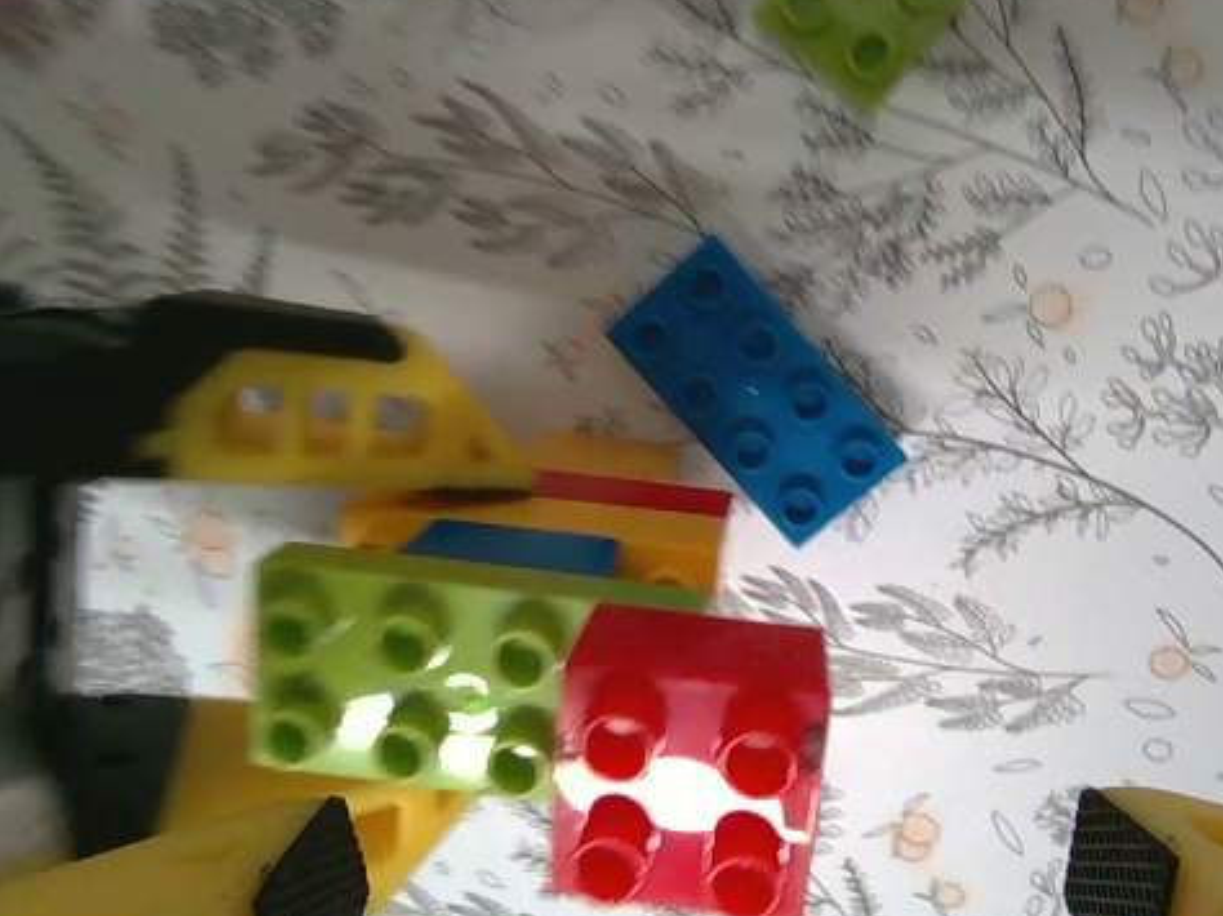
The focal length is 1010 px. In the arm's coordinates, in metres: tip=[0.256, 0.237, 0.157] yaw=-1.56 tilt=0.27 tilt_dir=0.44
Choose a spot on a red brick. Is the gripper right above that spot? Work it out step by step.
Red brick: pixel (692, 757)
Where the gripper would land: (733, 746)
Gap right in the image ≈ -0.004 m
Gap up in the image ≈ -0.002 m
Image right, in the arm's axes = (cos(yaw), sin(yaw)) = (cos(-1.56), sin(-1.56)) = (0.011, -1.000)
Image up, in the arm's axes = (-sin(yaw), cos(yaw)) = (1.000, 0.011)
Move = gap right × image right + gap up × image up = -0.004 × (0.011, -1.000) + (-0.002) × (1.000, 0.011) = (-0.002, 0.004) m
Target = tip + move = (0.256, 0.237) + (-0.002, 0.004) = (0.254, 0.241) m
Length of the move = √((-0.002)² + 0.004²) = 0.004 m
Lined up (within 0.02 m)? 0.004 < 0.02, so yes
